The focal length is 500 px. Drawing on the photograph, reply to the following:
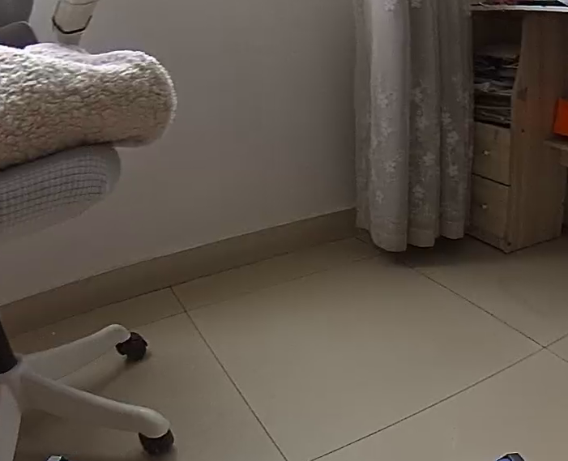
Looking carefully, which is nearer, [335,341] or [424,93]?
[335,341]

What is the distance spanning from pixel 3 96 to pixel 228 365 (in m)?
0.690

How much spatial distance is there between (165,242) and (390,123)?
666mm

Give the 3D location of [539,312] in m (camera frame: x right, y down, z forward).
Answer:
(0.602, 0.172, 1.059)

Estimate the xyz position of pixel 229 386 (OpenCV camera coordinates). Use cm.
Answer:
(-10.4, 29.4, 91.0)

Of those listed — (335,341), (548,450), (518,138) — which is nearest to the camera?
(548,450)

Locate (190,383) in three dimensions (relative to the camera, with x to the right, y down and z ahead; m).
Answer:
(-0.183, 0.293, 0.927)

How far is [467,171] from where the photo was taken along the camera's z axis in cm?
133.1

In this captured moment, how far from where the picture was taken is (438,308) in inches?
43.74

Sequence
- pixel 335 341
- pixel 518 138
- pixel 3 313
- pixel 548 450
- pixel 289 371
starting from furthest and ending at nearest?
1. pixel 518 138
2. pixel 3 313
3. pixel 335 341
4. pixel 289 371
5. pixel 548 450

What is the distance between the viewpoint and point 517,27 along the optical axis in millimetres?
1231

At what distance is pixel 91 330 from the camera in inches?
46.03

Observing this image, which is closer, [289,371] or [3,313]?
[289,371]

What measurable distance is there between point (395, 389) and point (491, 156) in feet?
2.563

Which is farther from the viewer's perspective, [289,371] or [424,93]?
[424,93]

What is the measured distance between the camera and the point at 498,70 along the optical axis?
130.5 centimetres

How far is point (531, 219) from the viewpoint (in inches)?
53.96

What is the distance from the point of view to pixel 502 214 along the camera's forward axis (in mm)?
1337

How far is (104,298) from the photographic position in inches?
50.37

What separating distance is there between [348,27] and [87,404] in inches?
47.64

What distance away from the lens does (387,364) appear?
0.932 metres

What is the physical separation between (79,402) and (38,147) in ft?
1.415

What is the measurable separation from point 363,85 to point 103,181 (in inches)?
34.66
